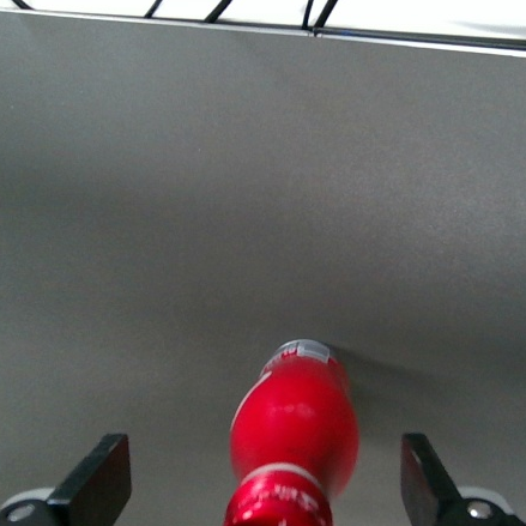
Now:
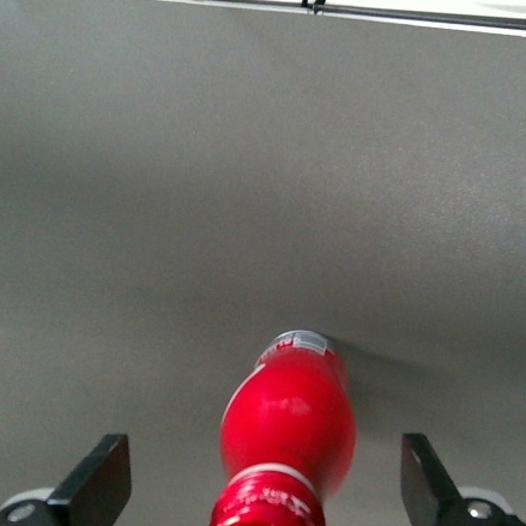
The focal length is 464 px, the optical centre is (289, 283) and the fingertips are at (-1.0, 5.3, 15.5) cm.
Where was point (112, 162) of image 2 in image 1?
[120, 178]
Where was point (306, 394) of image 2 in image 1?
[310, 400]
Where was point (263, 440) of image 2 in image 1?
[272, 442]
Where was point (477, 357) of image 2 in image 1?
[476, 364]
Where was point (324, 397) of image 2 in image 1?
[328, 402]
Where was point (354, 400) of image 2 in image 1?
[357, 406]
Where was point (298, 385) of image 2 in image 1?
[303, 391]
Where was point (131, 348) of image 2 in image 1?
[138, 358]
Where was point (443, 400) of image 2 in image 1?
[445, 406]
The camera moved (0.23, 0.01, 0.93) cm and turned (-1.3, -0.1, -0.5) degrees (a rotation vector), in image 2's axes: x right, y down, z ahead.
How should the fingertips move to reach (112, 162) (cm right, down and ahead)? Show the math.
Match in image 1: (120, 178)
Lens distortion: small
Without the rotation = (120, 178) rotated by (1.3, 0.1, 0.5) degrees = (121, 165)
Disparity in x = 121 - 112 = 9 px, too small to triangulate
Depth ≈ 28.8 cm
Right of the camera = (x - centre x) * depth / focal length = (112 - 289) * 28.8 / 464 = -11.0 cm
Down from the camera = (y - centre y) * depth / focal length = (162 - 283) * 28.8 / 464 = -7.5 cm
Offset = (right, down, depth) - fingertips = (-11.0, -7.5, 28.8) - (-1.0, 5.3, 15.5) = (-10.0, -12.8, 13.3) cm
Between the fingers? no
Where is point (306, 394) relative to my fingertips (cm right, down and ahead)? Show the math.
Match in image 1: (310, 400)
Lens distortion: small
Without the rotation = (310, 400) rotated by (1.3, 0.1, 0.5) degrees = (310, 389)
Disparity in y = 389 - 394 = -5 px, too small to triangulate
Depth ≈ 15.1 cm
Right of the camera = (x - centre x) * depth / focal length = (306 - 289) * 15.1 / 464 = 0.6 cm
Down from the camera = (y - centre y) * depth / focal length = (394 - 283) * 15.1 / 464 = 3.6 cm
Offset = (right, down, depth) - fingertips = (0.6, 3.6, 15.1) - (-1.0, 5.3, 15.5) = (1.6, -1.7, -0.4) cm
Between the fingers? maybe
